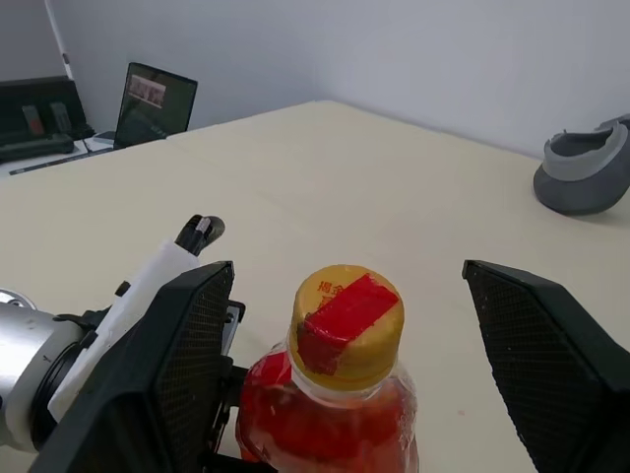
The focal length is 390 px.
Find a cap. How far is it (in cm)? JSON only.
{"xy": [348, 310], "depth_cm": 9.1}
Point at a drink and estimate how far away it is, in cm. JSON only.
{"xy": [329, 398], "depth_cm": 9.7}
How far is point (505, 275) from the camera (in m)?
0.085
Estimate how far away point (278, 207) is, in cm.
46.3
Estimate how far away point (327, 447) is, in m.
0.100
